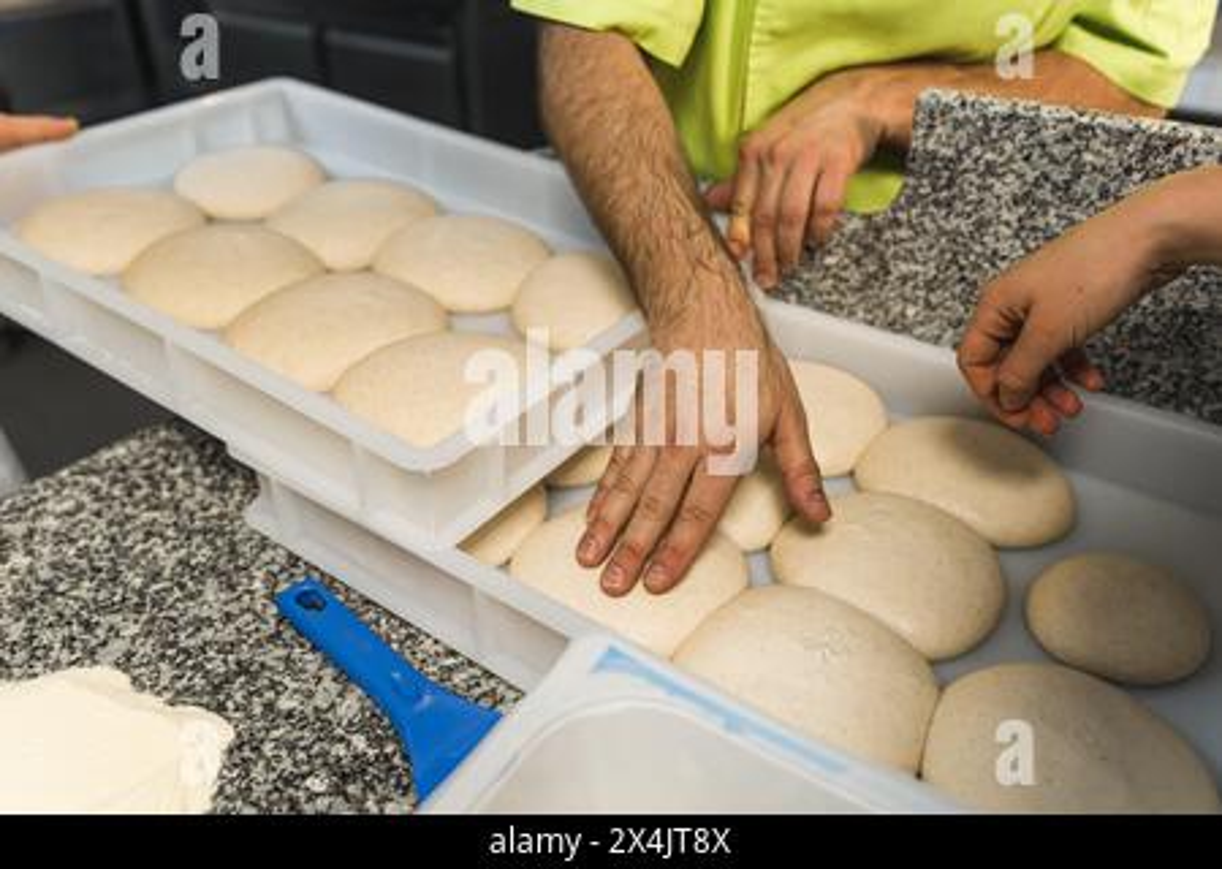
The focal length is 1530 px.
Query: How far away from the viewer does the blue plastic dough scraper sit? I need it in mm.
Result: 794
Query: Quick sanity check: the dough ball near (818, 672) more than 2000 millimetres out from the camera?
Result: No
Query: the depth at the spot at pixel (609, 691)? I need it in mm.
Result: 694
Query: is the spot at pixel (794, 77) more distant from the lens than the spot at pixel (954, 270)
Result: Yes
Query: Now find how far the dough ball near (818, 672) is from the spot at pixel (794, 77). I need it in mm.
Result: 535
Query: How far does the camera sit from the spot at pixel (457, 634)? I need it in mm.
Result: 828
